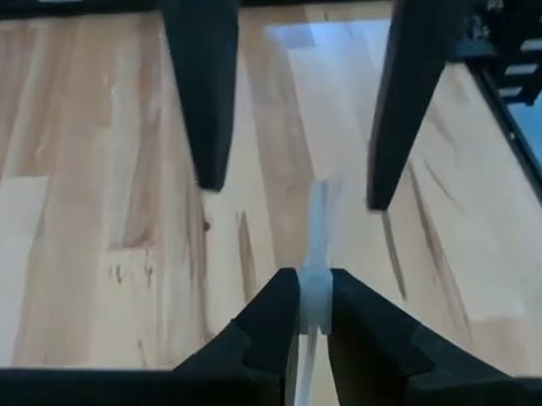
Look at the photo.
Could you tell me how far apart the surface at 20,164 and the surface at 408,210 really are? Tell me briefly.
Around 13 inches, point to point.
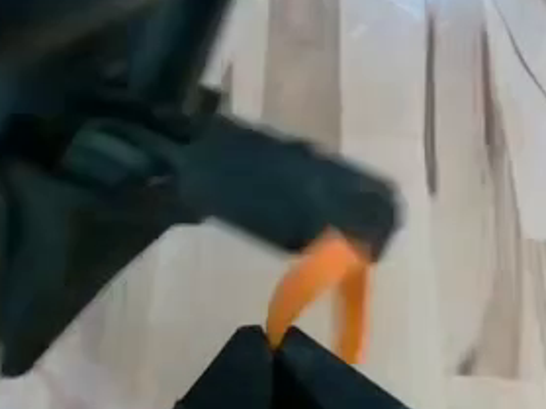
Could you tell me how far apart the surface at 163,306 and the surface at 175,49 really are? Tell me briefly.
Around 6 inches, point to point.
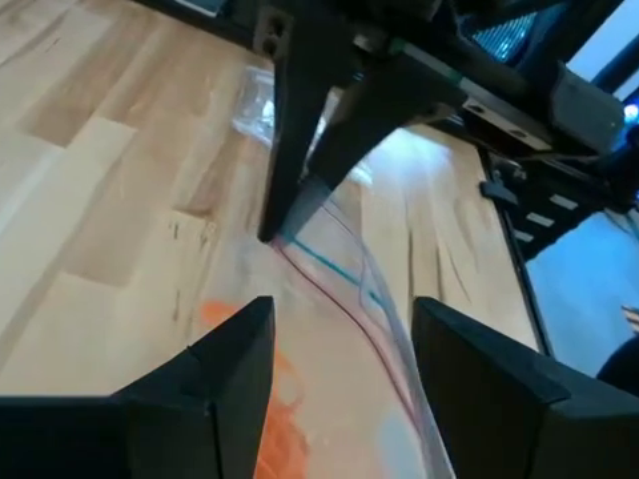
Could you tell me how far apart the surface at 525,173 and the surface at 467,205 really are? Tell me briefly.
Around 7 inches, point to point.
